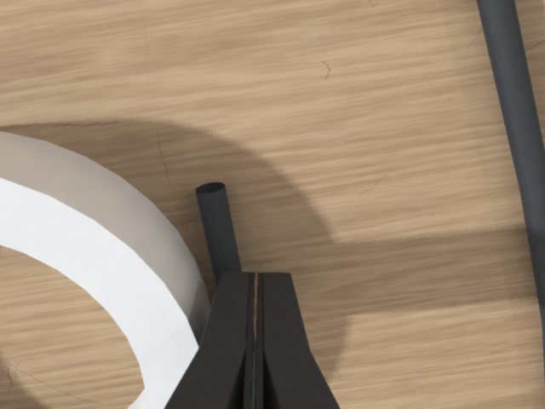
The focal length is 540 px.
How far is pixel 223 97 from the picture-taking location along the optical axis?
0.116 metres

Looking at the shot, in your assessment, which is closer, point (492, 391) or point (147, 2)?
point (147, 2)

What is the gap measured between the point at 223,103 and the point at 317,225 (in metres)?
0.036

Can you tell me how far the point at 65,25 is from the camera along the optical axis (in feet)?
0.358

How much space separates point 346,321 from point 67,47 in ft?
0.301

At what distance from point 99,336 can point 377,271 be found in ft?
0.237

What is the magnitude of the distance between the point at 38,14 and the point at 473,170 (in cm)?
10.0

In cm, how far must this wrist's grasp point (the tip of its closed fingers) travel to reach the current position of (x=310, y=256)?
1.9

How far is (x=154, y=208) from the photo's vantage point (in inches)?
4.86

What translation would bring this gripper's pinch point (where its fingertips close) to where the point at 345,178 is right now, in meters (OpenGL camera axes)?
(0.021, 0.030, 0.000)

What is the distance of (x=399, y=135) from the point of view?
4.78 inches

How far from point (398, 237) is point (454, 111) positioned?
3.2 cm

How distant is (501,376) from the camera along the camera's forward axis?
0.149 metres

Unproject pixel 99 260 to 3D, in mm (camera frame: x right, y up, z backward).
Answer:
(-33, -11, -103)

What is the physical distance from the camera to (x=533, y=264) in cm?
13.2

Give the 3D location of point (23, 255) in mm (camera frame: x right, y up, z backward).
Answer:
(-59, -12, -128)

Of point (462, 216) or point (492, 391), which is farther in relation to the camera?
point (492, 391)

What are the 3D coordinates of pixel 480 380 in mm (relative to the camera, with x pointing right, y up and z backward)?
(57, -49, -149)

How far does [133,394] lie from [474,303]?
3.66 inches

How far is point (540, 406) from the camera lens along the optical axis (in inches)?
6.07

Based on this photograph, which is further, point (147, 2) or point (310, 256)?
point (310, 256)

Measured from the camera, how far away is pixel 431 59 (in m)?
0.116

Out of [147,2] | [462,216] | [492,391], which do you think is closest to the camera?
[147,2]

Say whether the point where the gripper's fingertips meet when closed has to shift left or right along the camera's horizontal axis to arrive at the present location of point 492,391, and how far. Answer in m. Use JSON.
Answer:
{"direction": "right", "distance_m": 0.065}

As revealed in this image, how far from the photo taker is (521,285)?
0.454 ft

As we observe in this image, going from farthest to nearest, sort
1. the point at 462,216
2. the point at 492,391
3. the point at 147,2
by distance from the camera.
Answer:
the point at 492,391 → the point at 462,216 → the point at 147,2
